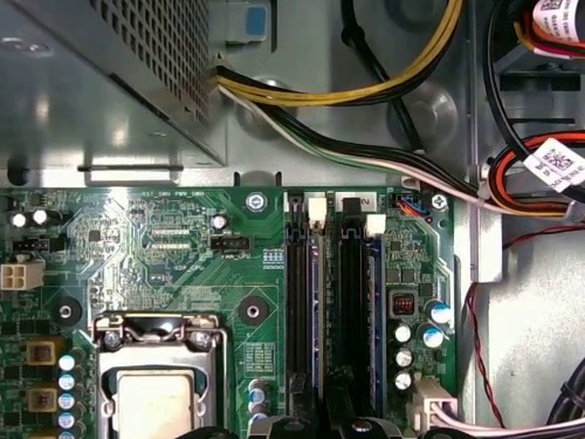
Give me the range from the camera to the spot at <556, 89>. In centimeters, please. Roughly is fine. It's about 19 centimeters away.
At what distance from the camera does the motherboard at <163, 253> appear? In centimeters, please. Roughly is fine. Approximately 18 centimeters.
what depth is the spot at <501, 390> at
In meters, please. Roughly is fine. 0.20 meters, roughly.
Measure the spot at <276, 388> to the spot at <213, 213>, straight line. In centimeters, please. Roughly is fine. 7 centimeters or so.
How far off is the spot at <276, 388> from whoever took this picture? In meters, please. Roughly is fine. Its depth is about 0.18 meters.
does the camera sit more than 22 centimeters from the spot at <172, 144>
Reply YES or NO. NO
